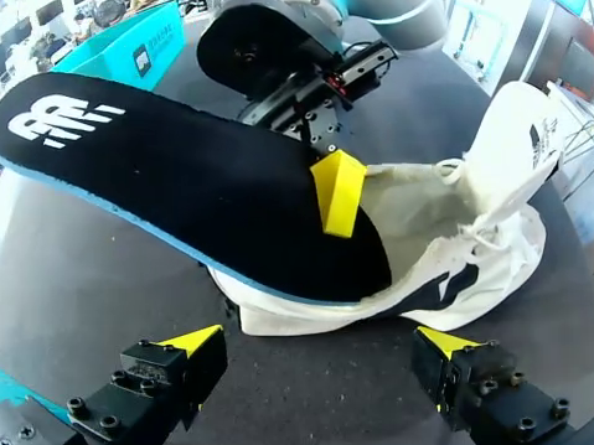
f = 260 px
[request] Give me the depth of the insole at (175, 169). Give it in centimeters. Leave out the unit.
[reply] 8.6
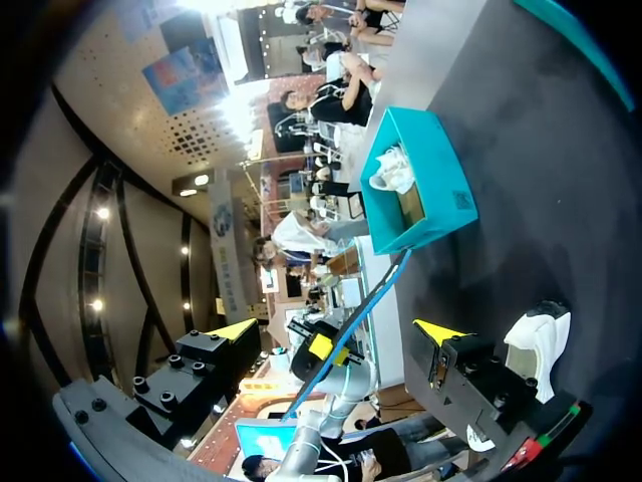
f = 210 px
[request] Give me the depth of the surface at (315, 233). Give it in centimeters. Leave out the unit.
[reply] 174.8
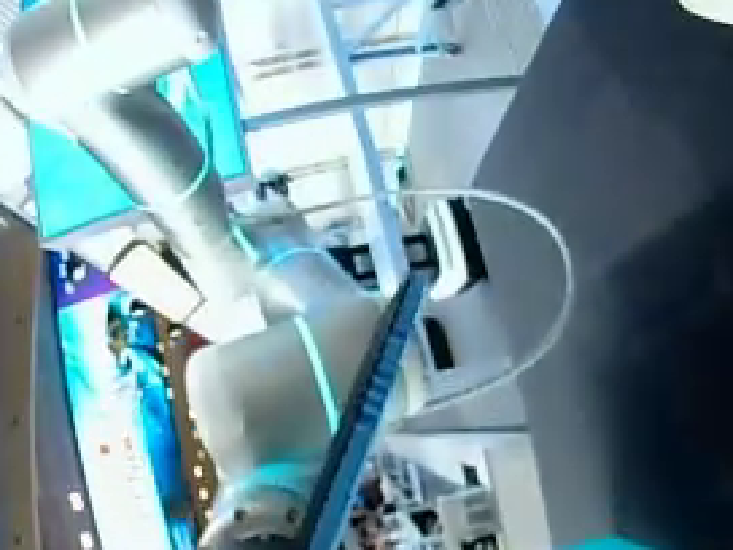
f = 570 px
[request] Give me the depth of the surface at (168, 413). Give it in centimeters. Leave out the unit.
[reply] 583.7
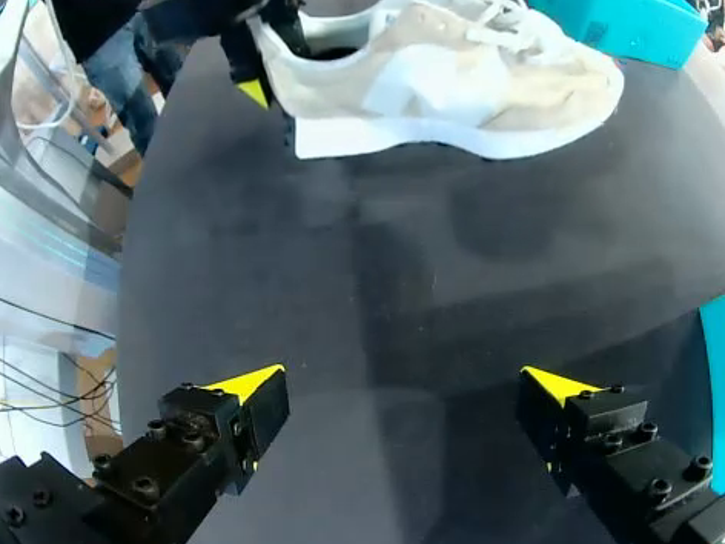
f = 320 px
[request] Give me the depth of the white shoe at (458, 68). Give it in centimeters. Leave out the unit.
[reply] 16.1
